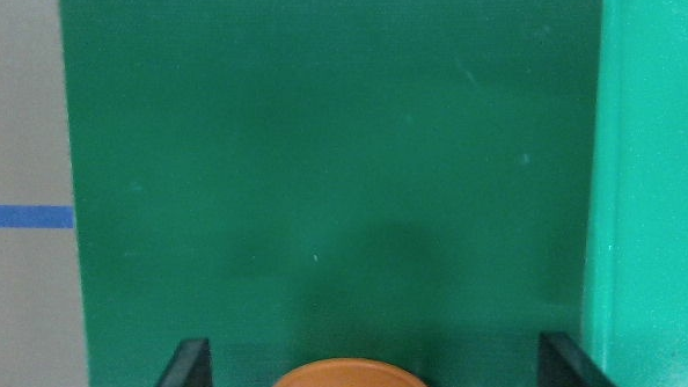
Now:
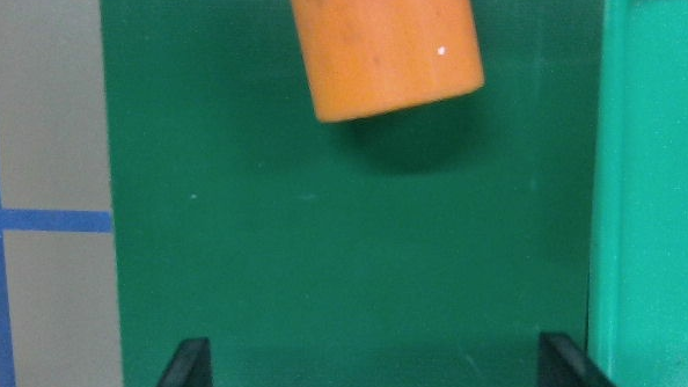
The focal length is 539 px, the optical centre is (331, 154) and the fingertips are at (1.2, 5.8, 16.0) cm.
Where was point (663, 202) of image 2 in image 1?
[660, 188]
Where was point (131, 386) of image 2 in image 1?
out of view
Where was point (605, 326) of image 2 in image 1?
[598, 315]
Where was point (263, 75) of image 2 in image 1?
[237, 67]
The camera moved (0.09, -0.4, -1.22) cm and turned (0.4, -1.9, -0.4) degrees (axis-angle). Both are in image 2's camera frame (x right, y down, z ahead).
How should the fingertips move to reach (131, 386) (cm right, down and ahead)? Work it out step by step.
Match in image 1: out of view, so can't triangulate
Depth by eye ≈ 18.1 cm
Right of the camera = (x - centre x) × depth / focal length = (131 - 331) × 18.1 / 539 = -6.7 cm
Down from the camera = (y - centre y) × depth / focal length = (386 - 154) × 18.1 / 539 = 7.8 cm
From the fingertips = (right, down, depth) - fingertips = (-6.7, 7.8, 18.1) - (1.2, 5.8, 16.0) = (-7.9, 2.0, 2.1) cm
Between the fingers? no
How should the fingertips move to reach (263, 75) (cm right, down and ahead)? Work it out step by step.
Match in image 1: (237, 67)
Lens distortion: small
Corrected for the turn = (237, 67) rotated by (-0.4, 1.9, 0.4) degrees = (256, 71)
Disparity in x = 256 - 263 = -7 px, too small to triangulate
Depth by eye ≈ 16.9 cm
Right of the camera = (x - centre x) × depth / focal length = (263 - 331) × 16.9 / 539 = -2.1 cm
Down from the camera = (y - centre y) × depth / focal length = (75 - 154) × 16.9 / 539 = -2.5 cm
From the fingertips = (right, down, depth) - fingertips = (-2.1, -2.5, 16.9) - (1.2, 5.8, 16.0) = (-3.3, -8.3, 0.9) cm
Between the fingers? no
